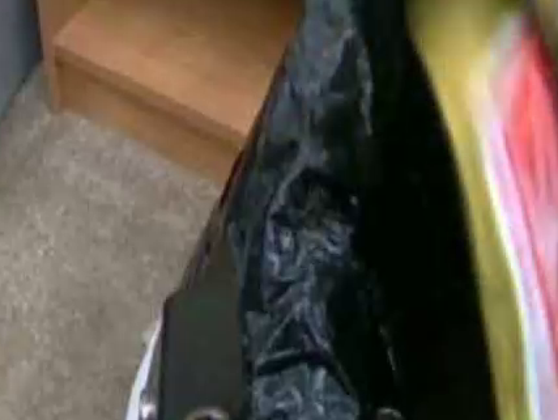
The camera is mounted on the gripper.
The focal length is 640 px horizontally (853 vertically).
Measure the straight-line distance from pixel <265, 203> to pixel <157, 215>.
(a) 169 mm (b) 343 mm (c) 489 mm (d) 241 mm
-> (c) 489 mm
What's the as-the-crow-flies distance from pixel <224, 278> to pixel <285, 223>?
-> 13 mm
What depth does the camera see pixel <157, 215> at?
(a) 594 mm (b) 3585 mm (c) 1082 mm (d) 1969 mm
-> (a) 594 mm
